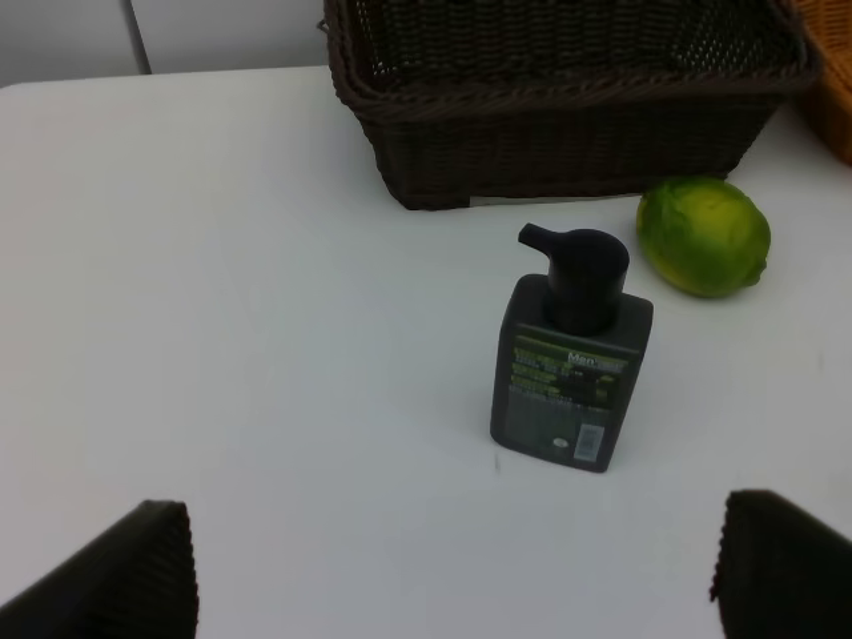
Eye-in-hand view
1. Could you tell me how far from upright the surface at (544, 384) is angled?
2°.
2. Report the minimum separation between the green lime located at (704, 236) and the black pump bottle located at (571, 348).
11.4cm.
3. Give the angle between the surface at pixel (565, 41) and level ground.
68°.
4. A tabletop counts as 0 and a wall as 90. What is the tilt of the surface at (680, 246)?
74°.
